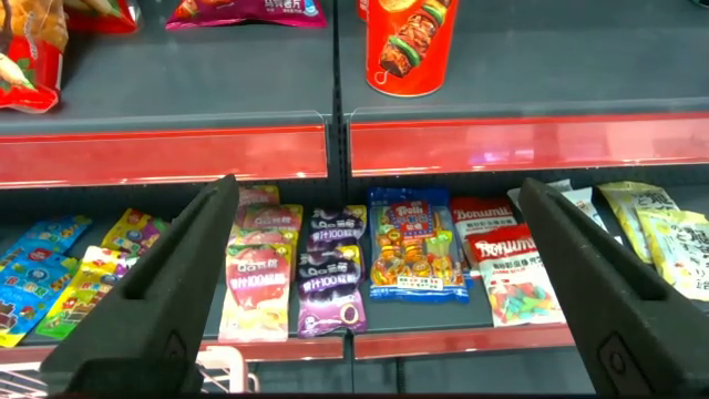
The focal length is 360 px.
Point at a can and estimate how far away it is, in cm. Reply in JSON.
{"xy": [410, 23], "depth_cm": 24.0}
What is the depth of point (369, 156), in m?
0.264
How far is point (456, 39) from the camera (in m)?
0.338
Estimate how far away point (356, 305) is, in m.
0.582
